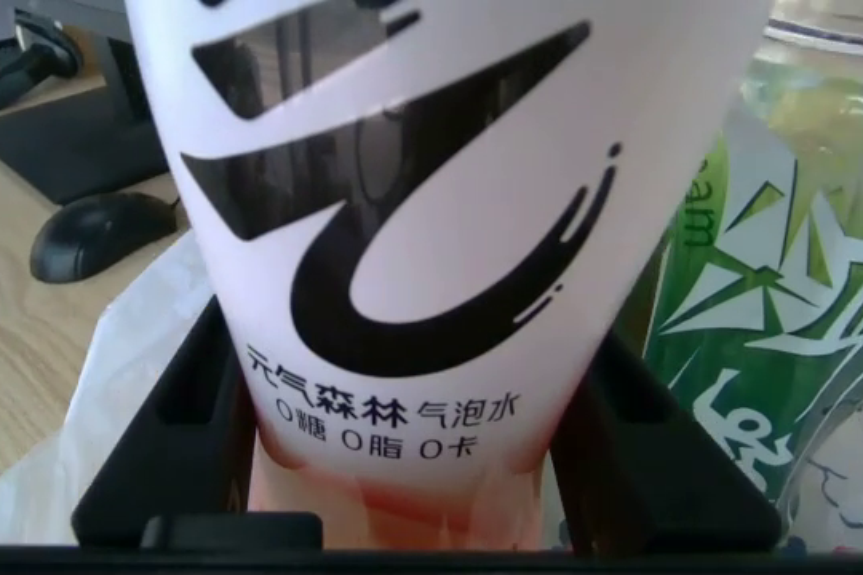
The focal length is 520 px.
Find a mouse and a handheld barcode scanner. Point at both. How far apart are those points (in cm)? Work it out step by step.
Mouse: pixel (106, 224), depth ≈ 31.1 cm
Handheld barcode scanner: pixel (670, 513), depth ≈ 6.8 cm
Gap across the image ≈ 20.5 cm
Depth gap = 31.1 - 6.8 = 24.3 cm
Distance = sqrt(gap across the image^2 + depth gap^2) = sqrt(20.5^2 + 24.3^2) = 31.8 cm
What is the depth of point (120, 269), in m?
0.314
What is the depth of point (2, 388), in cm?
23.8
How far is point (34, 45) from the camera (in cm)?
59.0
